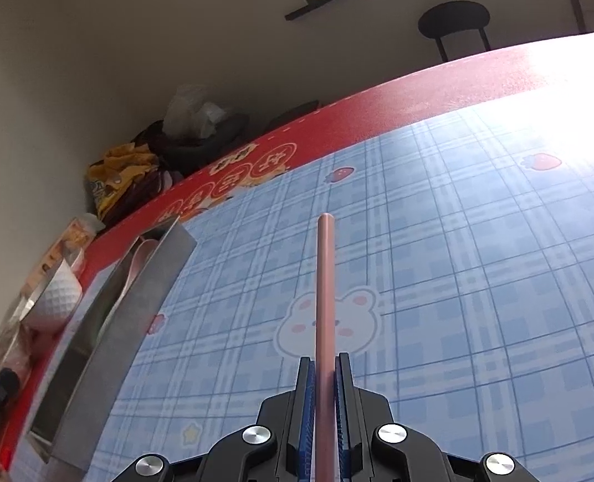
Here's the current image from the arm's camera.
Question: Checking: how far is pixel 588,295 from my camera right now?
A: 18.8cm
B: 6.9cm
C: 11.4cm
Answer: C: 11.4cm

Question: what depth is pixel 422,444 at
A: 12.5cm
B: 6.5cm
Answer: B: 6.5cm

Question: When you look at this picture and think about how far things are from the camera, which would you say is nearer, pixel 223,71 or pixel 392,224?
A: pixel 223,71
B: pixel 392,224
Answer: B: pixel 392,224

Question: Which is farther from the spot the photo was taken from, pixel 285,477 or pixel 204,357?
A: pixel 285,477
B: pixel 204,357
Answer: B: pixel 204,357

